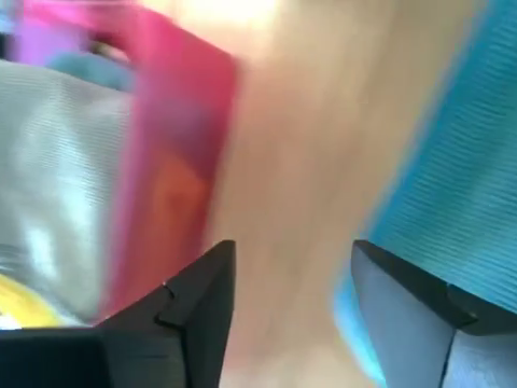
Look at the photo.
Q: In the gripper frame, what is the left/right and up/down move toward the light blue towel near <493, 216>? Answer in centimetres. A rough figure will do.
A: right 7 cm; up 1 cm
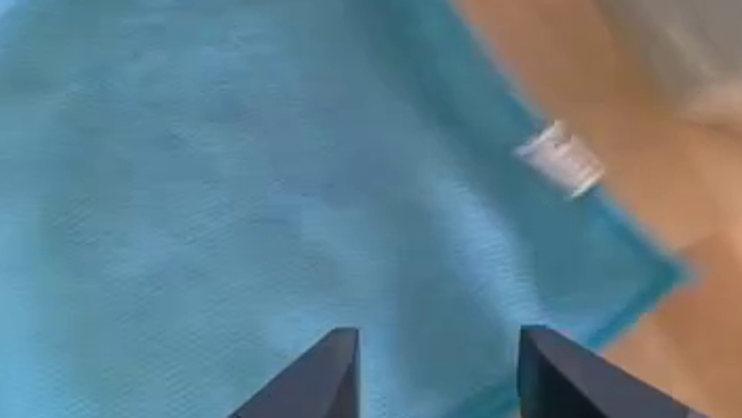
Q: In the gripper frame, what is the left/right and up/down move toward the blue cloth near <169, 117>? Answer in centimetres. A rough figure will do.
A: left 8 cm; up 2 cm
